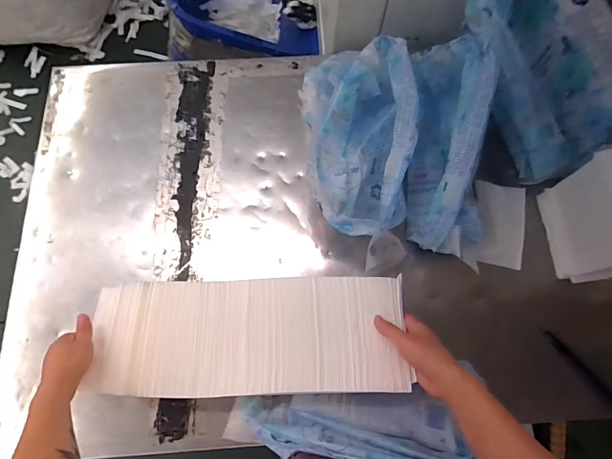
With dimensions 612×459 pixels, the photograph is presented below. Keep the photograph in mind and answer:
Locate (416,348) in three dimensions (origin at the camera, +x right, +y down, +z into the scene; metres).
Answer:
(0.133, 0.143, 0.445)

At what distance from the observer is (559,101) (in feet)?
1.993

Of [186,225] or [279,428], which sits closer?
[279,428]

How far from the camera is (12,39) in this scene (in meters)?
1.541

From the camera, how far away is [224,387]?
48.6 cm

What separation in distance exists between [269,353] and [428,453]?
0.262 metres

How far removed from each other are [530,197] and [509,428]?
0.440 meters

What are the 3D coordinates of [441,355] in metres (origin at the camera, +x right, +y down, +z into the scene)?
(0.156, 0.145, 0.430)

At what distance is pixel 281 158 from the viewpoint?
2.298 feet

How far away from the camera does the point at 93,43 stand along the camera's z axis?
65.07 inches

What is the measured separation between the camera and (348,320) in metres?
0.517

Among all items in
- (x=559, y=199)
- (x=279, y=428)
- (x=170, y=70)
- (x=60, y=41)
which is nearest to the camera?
(x=279, y=428)

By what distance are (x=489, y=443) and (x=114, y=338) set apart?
18.94 inches

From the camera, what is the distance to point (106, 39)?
1.679 meters

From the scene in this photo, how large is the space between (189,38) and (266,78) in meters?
0.652

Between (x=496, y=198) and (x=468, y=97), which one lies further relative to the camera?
(x=496, y=198)

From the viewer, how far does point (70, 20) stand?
1.540m

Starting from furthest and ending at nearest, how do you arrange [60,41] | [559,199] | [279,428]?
[60,41]
[559,199]
[279,428]

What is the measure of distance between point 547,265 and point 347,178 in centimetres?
38.7

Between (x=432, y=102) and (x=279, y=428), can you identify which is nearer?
(x=279, y=428)

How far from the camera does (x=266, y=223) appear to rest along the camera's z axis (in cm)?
66.6

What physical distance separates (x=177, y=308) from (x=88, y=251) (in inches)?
9.21

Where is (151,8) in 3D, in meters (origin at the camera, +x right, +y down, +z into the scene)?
(-0.717, -1.027, 1.728)
